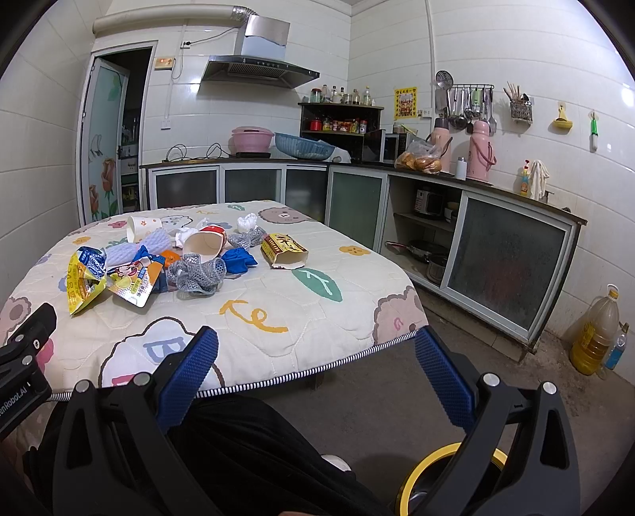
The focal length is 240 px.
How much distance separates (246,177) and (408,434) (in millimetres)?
1666

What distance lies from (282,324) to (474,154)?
1495mm

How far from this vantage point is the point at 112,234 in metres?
0.50

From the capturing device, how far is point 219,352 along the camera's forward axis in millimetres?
229

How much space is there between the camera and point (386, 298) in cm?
39.6

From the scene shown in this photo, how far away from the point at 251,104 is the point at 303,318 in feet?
7.17

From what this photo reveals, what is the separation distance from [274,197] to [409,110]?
1.35 metres

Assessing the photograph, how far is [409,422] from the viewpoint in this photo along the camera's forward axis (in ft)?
2.05

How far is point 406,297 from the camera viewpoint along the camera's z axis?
1.375ft

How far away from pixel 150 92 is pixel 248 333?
2214 millimetres

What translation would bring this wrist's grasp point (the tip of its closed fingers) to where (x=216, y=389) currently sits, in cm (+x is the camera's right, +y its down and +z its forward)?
(-10.3, 9.7, 7.7)

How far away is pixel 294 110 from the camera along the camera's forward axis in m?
2.06

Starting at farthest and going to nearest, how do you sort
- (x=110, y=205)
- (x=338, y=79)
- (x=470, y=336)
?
1. (x=338, y=79)
2. (x=110, y=205)
3. (x=470, y=336)

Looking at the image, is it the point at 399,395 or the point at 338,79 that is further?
the point at 338,79

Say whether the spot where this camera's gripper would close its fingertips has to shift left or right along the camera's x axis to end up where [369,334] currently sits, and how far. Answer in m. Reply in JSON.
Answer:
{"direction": "right", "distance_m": 0.074}

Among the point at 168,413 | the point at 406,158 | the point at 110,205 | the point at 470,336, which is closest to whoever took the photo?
the point at 168,413

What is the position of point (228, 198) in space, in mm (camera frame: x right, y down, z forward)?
(-608, -405, 1546)

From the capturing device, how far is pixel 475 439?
3.8 cm

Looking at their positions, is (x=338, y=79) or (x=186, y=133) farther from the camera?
(x=338, y=79)

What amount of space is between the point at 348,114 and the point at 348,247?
7.047ft

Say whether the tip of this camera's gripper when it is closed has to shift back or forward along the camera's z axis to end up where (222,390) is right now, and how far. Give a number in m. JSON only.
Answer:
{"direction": "forward", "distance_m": 0.081}

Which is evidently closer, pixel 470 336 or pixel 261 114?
pixel 470 336

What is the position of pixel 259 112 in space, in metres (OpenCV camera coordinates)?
(-0.527, -1.322, 1.897)

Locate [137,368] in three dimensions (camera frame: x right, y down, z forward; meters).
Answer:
(-0.180, 0.110, 0.175)

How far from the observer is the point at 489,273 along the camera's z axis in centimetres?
95.8

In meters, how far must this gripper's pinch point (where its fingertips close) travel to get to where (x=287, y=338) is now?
0.16

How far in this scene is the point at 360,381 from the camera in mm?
805
